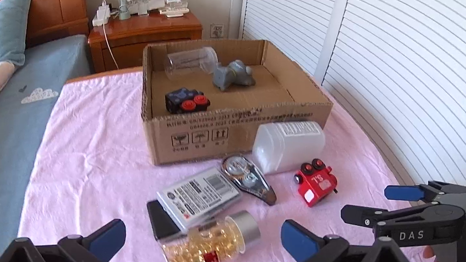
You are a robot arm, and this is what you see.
Relative to the red toy train, is the camera's pointing error a leftward one?
Yes
Assuming identical actual sizes, which would cover fewer pixels: the red toy train or the grey toy?
The grey toy
